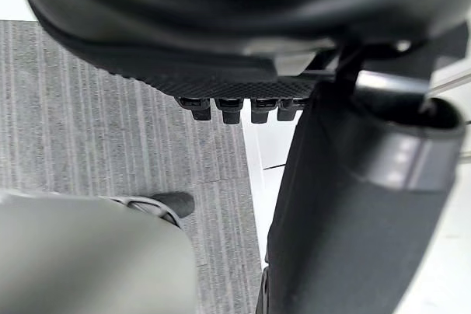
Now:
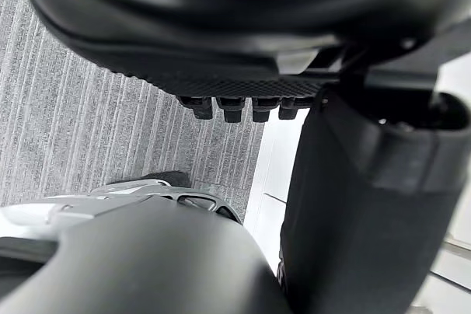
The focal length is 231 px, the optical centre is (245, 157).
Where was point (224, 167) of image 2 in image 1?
[219, 163]
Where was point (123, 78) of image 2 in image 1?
[101, 112]
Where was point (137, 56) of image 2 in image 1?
on the gripper
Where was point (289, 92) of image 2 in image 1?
on the gripper
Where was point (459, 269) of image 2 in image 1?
hidden
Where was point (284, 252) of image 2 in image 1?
on the gripper
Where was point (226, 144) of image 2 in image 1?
[214, 141]
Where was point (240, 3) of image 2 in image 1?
on the gripper
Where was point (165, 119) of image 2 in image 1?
[151, 137]
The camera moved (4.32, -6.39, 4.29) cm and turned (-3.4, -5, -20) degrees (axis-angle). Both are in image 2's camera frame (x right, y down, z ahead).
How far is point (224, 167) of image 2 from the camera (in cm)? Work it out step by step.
In image 1: (219, 163)
Lens distortion: small
With the camera's turn undone = (219, 163) rotated by (3.4, 5, 20) degrees = (241, 144)
Disparity in y = 144 - 167 = -23 px
Pixels from centre = 144 - 157 = -13 px
Depth = (focal length · move down - pixels from centre · move ahead) / disparity = (231 · (-6.39) - (-13) · 4.29) / (-23) = (-1476.09 - (-55.77)) / (-23) = -1420.32 / (-23) = 61.8 cm
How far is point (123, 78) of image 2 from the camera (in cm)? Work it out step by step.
In image 1: (101, 112)
Lens distortion: small
With the camera's turn undone = (101, 112) rotated by (3.4, 5, 20) degrees = (150, 58)
Disparity in x = 150 - 123 = 27 px
Pixels from centre = 150 - 245 = -95 px
Depth = (focal length · move right - pixels from centre · move ahead) / disparity = (231 · 4.32 - (-95) · 4.29) / 27 = (997.92 - (-407.55)) / 27 = 1405.47 / 27 = 52.1 cm
